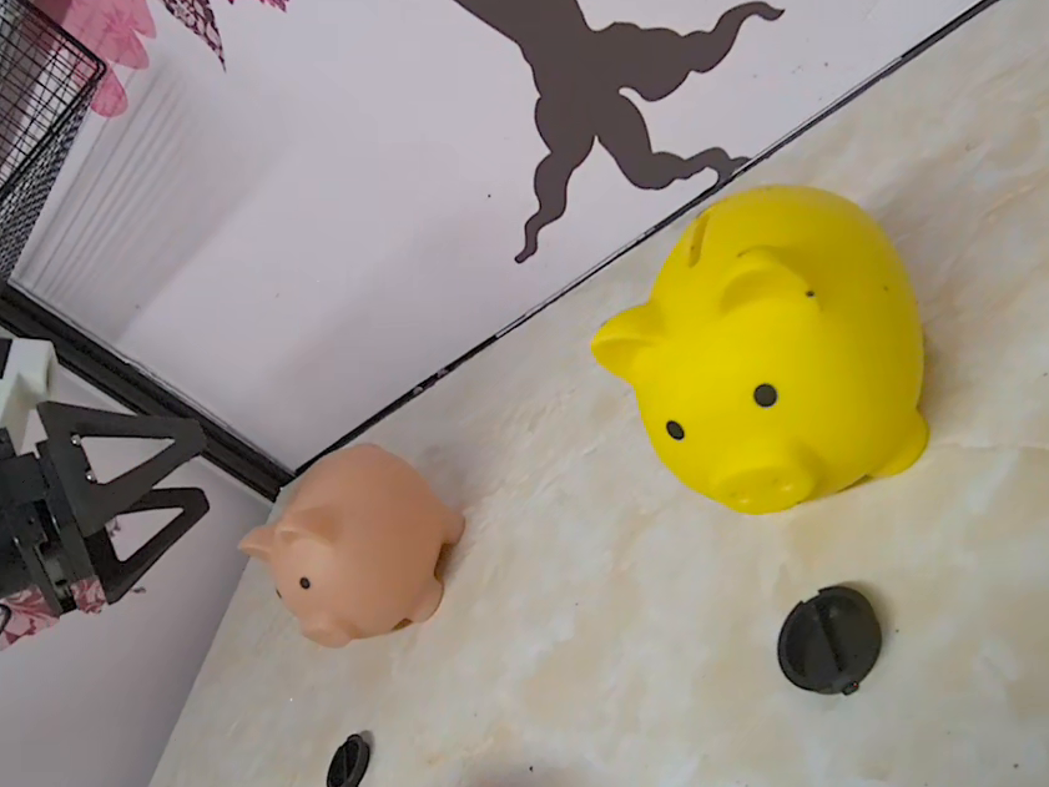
Query: Does the peach-pink piggy bank seen at <352, 548> measure wider than 3 inches across?
Result: Yes.
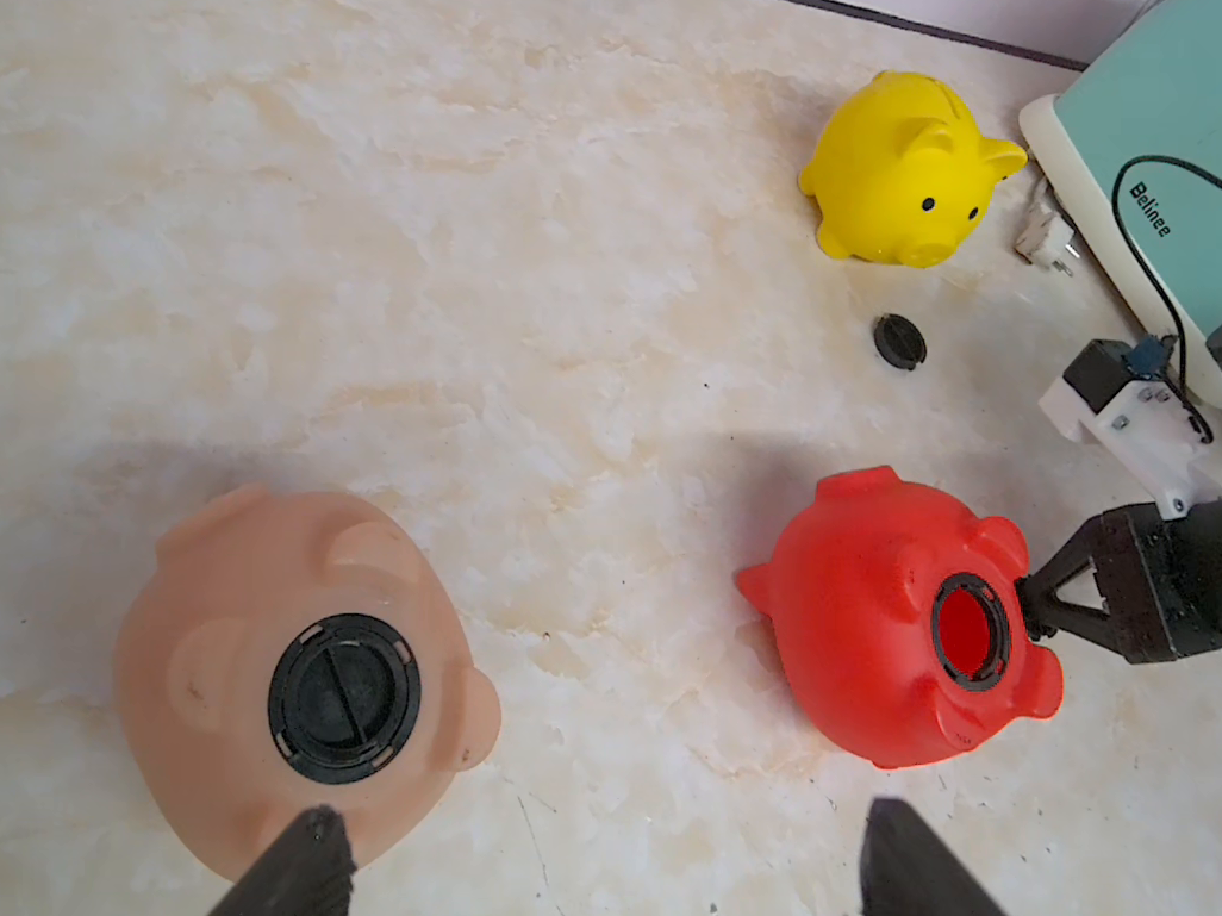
Query: Does the red piggy bank seen at <885, 586> measure wider than 3 inches across?
Result: Yes.
